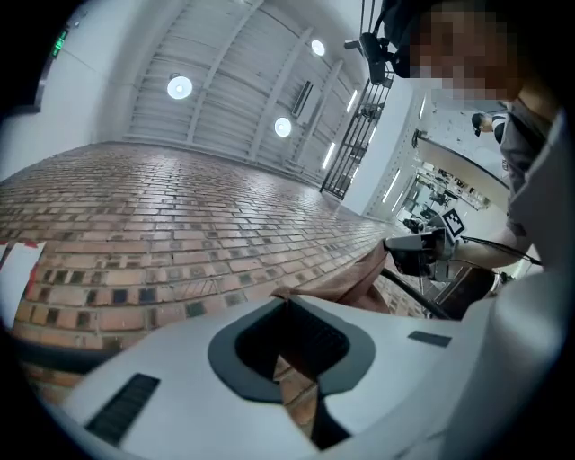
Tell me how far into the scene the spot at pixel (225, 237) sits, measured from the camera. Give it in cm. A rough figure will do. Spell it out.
fifty-three centimetres
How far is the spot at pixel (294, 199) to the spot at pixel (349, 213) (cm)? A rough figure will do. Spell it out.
one hundred fifty-three centimetres
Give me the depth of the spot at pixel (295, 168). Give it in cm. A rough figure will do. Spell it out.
five hundred thirty centimetres
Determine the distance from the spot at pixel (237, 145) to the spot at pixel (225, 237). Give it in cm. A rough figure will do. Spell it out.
four hundred thirty centimetres
